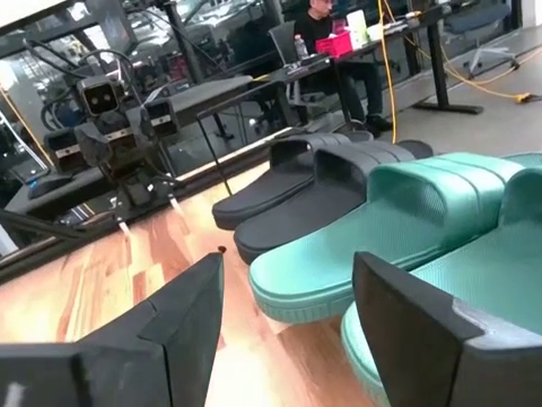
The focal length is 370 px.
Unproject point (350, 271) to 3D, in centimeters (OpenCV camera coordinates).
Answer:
(5.6, 4.8, 26.0)

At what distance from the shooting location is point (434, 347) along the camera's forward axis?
0.067 metres

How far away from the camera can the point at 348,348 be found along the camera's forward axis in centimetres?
20.3

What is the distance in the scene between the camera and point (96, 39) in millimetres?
3018

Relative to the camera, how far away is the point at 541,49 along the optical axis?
356.1cm

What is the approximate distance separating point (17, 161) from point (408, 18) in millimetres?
3460

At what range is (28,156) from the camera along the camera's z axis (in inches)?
124.05

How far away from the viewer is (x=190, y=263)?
1.644 ft

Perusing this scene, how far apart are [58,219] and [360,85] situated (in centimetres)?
271.9

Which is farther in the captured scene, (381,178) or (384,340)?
(381,178)

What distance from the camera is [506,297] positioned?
0.662 ft

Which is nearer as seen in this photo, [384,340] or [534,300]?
[384,340]

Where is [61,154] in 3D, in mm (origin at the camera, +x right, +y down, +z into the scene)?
(-296, -70, 504)

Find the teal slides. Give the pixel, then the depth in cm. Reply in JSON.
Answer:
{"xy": [386, 226], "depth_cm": 28.3}

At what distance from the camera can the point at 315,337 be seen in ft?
1.032

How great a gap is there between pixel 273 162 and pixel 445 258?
29.7 cm

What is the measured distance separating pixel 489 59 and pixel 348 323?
4389mm

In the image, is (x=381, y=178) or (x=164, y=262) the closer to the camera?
(x=381, y=178)
